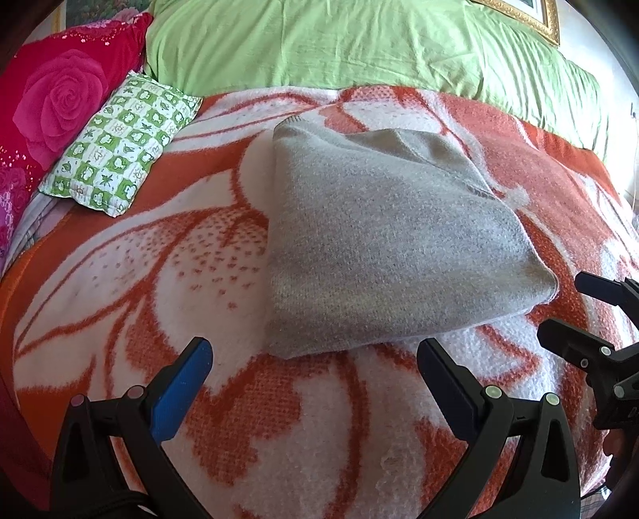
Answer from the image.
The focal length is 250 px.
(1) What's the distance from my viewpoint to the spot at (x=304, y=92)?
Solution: approximately 405 millimeters
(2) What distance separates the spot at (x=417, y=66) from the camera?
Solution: approximately 348 millimeters
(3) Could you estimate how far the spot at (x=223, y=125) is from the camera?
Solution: approximately 414 millimeters
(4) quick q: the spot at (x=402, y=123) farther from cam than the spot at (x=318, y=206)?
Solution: yes
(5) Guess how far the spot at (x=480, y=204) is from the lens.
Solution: approximately 182 millimeters
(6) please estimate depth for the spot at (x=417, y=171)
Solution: approximately 216 millimeters
